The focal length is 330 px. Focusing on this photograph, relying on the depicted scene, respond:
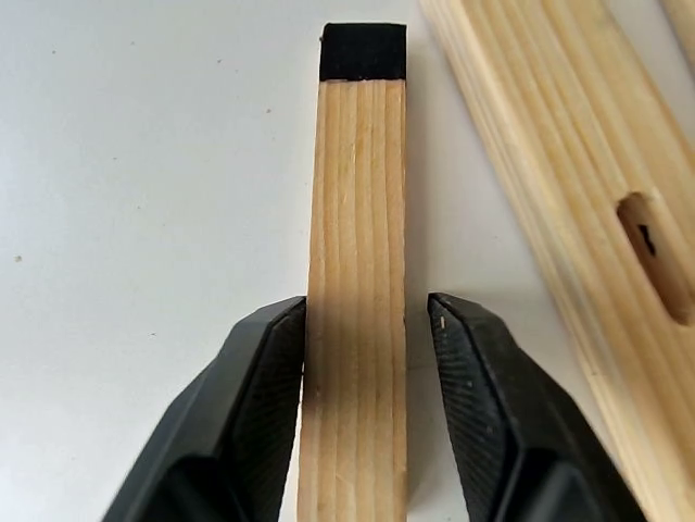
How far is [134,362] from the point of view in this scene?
4.13 inches

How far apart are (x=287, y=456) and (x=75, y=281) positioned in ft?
0.303

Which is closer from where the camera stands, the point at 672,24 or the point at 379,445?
the point at 379,445

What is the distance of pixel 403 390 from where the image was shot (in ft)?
0.284

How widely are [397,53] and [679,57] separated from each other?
102 millimetres

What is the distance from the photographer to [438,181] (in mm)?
112

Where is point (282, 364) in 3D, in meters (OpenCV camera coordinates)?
(-0.017, 0.019, 0.075)

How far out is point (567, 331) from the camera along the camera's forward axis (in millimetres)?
100

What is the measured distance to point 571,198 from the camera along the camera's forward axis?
8.9cm

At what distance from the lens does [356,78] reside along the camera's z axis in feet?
0.344

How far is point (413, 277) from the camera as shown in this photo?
0.108 metres

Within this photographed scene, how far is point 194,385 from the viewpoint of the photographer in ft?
0.201

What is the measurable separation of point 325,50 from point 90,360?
4.89 inches

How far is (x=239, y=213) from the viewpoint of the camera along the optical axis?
111 millimetres

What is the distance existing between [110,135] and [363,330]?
4.48 inches

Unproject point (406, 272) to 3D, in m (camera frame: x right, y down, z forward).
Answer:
(0.016, -0.003, 0.109)

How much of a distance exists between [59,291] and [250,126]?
8.4 centimetres

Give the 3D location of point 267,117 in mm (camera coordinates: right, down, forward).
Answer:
(-32, -58, 116)

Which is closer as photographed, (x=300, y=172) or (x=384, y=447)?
(x=384, y=447)
